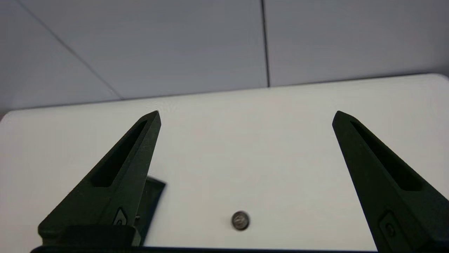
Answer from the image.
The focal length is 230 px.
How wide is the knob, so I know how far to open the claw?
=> 3.3 centimeters
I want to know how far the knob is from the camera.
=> 42.1 centimeters
